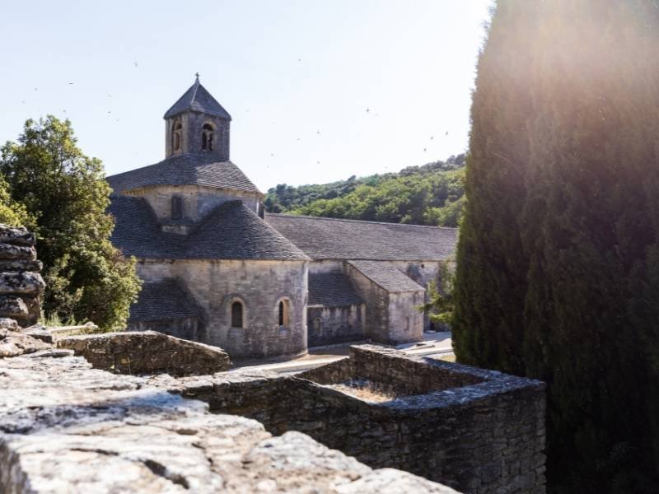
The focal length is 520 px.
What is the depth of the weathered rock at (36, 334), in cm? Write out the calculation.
Endpoints: (22, 330), (54, 342)
Actual size ~ 39.3 cm
Apparent size = sqrt((54 - 22)**2 + (342 - 330)**2) = 34 px
Distance from the camera = focal length * actual size / apparent size = 520 * 39.3 / 34 = 601.1 cm
